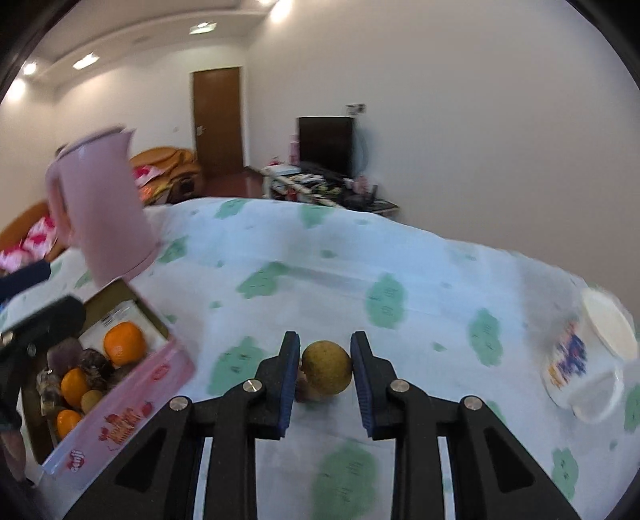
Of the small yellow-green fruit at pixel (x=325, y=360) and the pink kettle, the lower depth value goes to the small yellow-green fruit.
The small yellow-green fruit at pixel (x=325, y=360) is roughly 2.2 cm across.
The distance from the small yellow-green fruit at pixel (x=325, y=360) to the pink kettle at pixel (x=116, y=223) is 34.2 cm.
